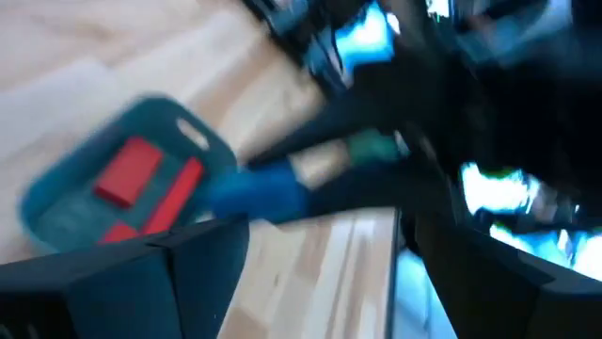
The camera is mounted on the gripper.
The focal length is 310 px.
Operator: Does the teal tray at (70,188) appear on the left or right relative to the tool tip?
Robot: left
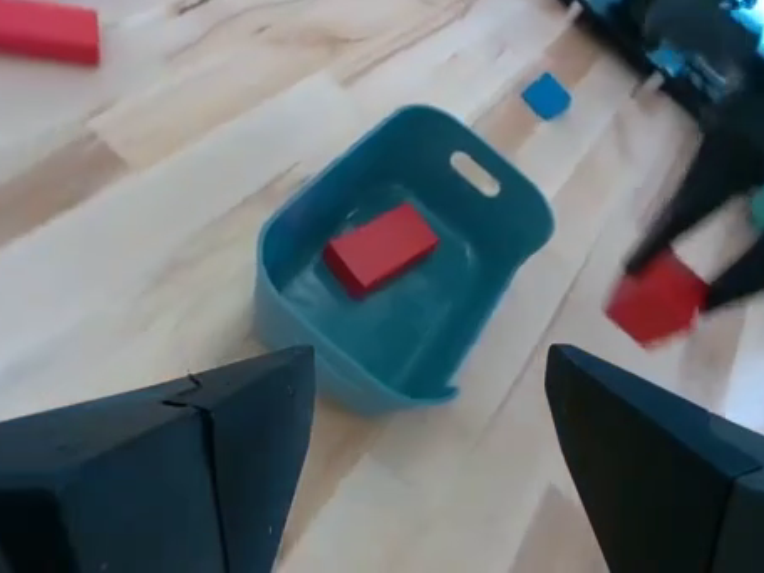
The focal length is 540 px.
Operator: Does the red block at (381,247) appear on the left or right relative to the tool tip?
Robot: left
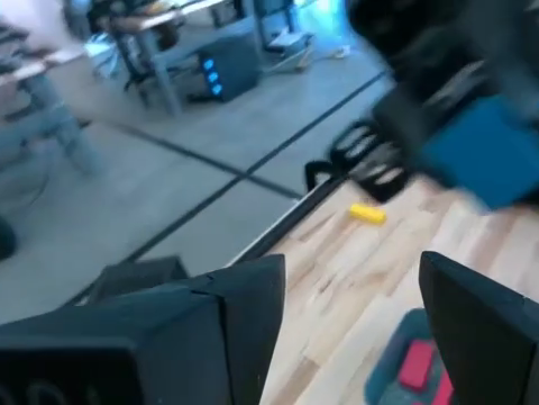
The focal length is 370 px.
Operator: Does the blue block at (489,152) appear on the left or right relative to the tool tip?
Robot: right
